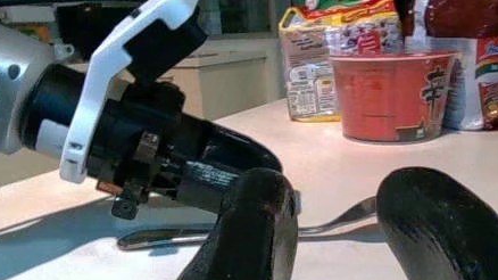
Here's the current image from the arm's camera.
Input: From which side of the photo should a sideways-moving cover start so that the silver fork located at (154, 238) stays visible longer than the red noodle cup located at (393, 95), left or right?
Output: Right.
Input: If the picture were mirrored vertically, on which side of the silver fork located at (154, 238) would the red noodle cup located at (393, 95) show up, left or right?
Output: Right.
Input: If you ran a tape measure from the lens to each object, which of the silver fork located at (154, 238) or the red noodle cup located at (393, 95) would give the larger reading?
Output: The red noodle cup.
